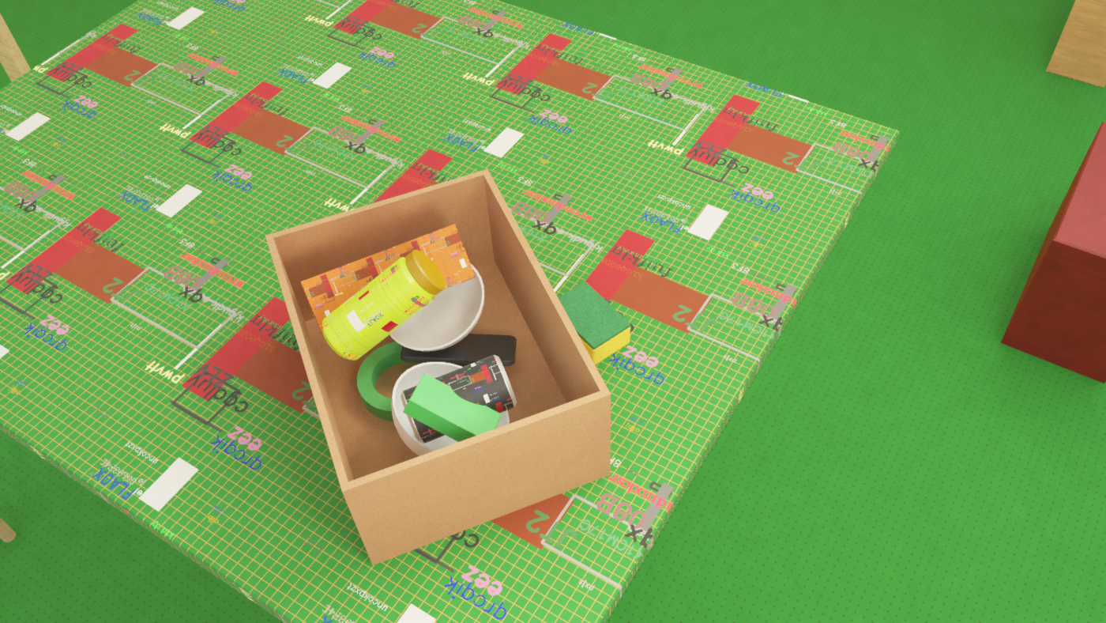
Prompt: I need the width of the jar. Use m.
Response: 0.060 meters

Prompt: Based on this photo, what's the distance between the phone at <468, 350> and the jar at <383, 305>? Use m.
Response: 0.181 meters

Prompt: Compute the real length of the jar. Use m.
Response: 0.155 meters

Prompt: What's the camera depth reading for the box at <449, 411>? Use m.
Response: 1.079 meters

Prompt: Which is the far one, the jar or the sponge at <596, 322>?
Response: the sponge

